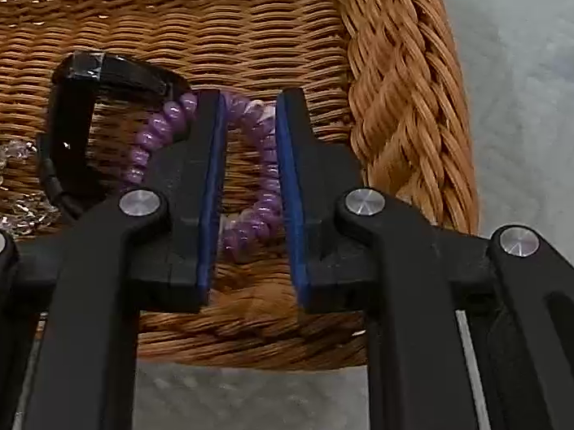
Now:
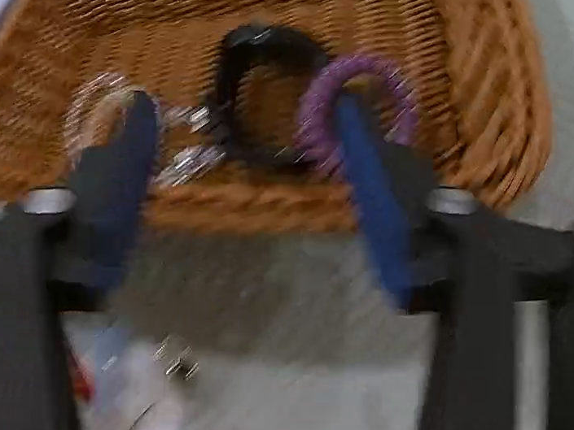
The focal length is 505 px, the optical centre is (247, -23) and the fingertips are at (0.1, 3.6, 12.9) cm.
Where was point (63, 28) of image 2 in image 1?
out of view
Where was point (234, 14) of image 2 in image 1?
[99, 17]
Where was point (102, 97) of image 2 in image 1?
out of view
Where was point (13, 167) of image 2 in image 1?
out of view
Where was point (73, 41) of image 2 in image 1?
out of view
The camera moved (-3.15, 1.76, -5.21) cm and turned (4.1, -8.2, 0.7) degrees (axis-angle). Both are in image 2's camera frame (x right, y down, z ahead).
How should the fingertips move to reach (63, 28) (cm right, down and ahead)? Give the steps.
Match in image 1: out of view, so can't triangulate
Depth ≈ 32.9 cm
Right of the camera ≈ -12.6 cm
Down from the camera ≈ 3.5 cm
Offset = (right, down, depth) - fingertips = (-12.6, 3.5, 32.9) - (0.1, 3.6, 12.9) = (-12.7, -0.1, 20.0) cm
Between the fingers? no
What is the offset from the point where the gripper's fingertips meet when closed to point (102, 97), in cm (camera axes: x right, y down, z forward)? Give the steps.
Match in image 1: out of view, so can't triangulate
Depth ≈ 28.5 cm
Right of the camera ≈ -8.6 cm
Down from the camera ≈ 7.1 cm
Offset = (right, down, depth) - fingertips = (-8.6, 7.1, 28.5) - (0.1, 3.6, 12.9) = (-8.7, 3.5, 15.6) cm
Between the fingers? no
